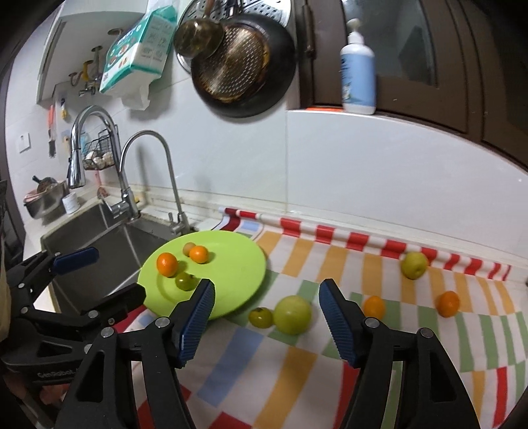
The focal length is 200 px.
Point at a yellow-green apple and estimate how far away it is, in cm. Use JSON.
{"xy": [414, 265], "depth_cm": 26.8}
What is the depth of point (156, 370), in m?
0.048
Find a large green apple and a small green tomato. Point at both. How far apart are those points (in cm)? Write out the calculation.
Large green apple: pixel (293, 315), depth ≈ 21.5 cm
Small green tomato: pixel (261, 317), depth ≈ 23.0 cm
Difference in the image plane ≈ 3.8 cm
Depth difference = 23.0 - 21.5 = 1.5 cm
Straight-line distance = √(difference in the image plane² + depth difference²) = √(3.8² + 1.5²) = 4.1 cm
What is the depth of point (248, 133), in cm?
37.5
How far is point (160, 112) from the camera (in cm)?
43.7
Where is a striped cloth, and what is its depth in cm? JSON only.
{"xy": [290, 379], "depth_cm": 17.5}
